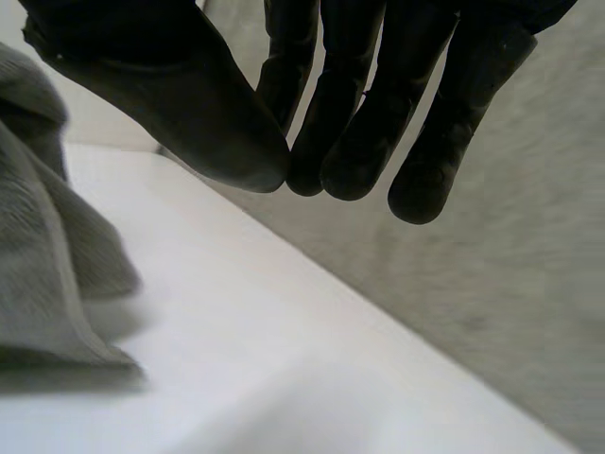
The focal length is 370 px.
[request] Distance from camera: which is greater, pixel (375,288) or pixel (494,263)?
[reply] Pixel (375,288)
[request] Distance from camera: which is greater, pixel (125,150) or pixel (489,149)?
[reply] Pixel (125,150)
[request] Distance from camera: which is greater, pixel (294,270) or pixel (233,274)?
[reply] Pixel (294,270)
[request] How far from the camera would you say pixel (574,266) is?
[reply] 490 millimeters
